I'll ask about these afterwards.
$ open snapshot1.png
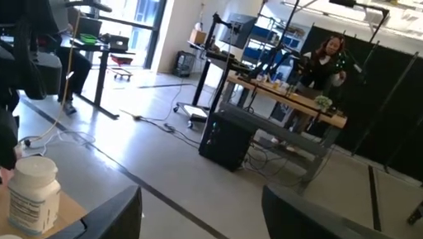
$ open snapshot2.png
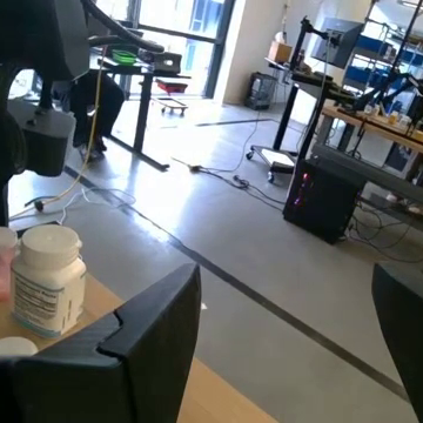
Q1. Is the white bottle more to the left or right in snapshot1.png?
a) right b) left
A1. b) left

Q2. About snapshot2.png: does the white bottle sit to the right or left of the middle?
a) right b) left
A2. b) left

